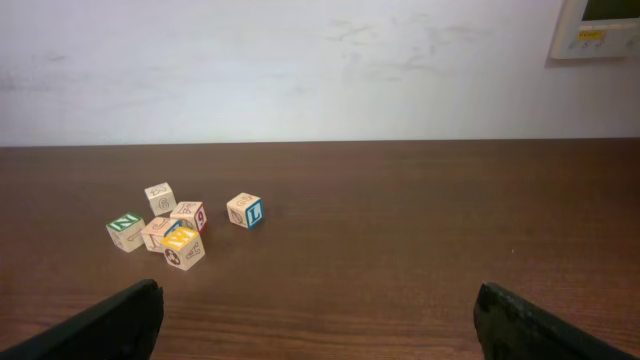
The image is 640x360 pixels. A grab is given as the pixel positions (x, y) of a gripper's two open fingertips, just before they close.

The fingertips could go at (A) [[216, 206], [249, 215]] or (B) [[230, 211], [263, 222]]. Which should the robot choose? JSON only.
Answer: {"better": "B", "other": "finger_hits_object"}

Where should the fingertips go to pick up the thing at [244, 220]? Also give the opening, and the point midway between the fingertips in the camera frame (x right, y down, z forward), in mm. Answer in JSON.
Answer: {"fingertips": [[215, 230], [269, 202]], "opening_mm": 81, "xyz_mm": [-94, 48, 418]}

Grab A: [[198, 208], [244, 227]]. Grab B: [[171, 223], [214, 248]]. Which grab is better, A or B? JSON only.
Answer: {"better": "B", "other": "slips"}

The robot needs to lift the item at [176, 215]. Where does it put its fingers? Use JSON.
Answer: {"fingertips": [[161, 264], [208, 216]]}

